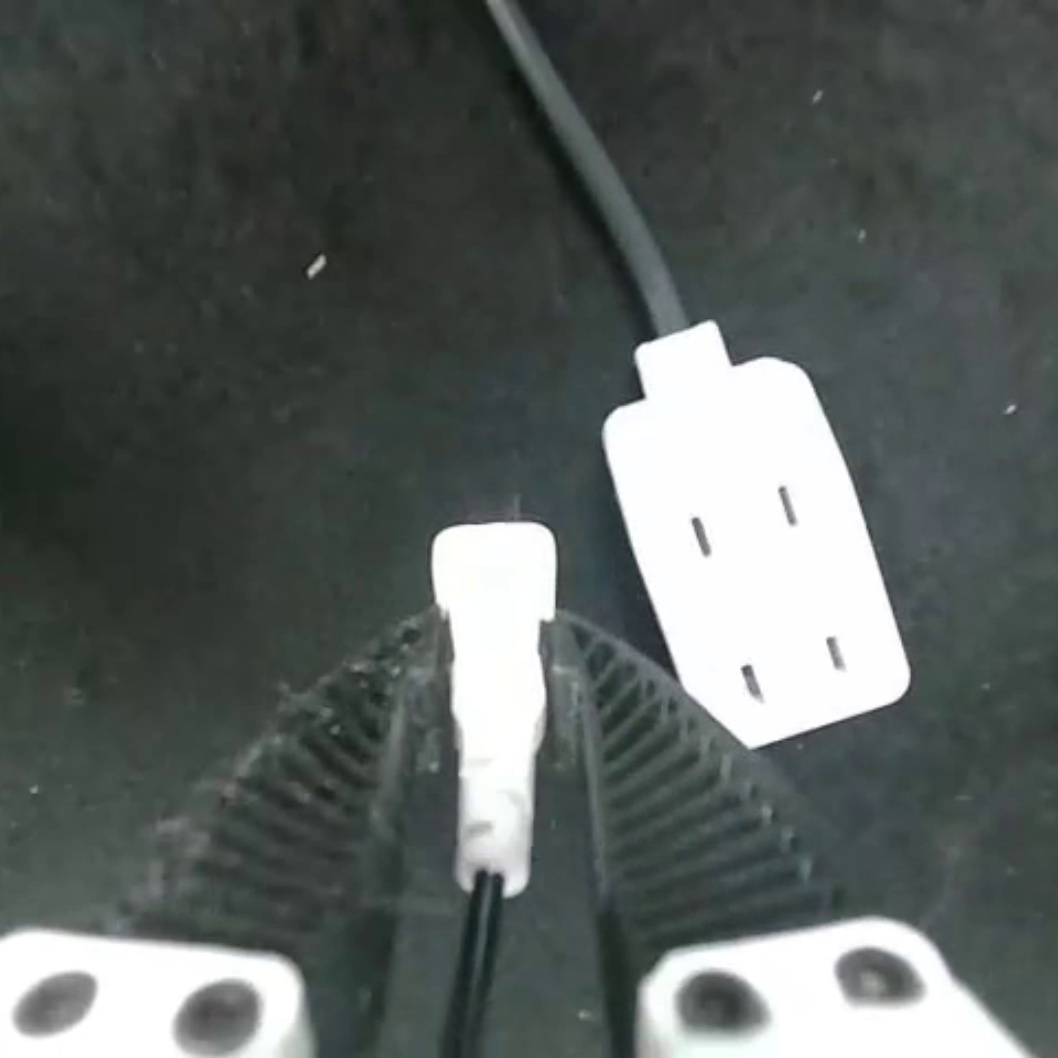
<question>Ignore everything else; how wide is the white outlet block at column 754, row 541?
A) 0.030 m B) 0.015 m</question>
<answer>A</answer>
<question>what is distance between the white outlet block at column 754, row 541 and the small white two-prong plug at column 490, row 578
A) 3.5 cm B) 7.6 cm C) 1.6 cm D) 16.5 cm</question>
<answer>A</answer>
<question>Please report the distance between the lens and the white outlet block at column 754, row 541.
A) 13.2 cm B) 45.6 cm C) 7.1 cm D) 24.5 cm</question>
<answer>A</answer>
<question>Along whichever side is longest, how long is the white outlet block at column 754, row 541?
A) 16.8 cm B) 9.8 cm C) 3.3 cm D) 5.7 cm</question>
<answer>D</answer>
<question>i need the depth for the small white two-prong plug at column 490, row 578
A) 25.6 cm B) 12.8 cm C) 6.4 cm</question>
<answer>B</answer>
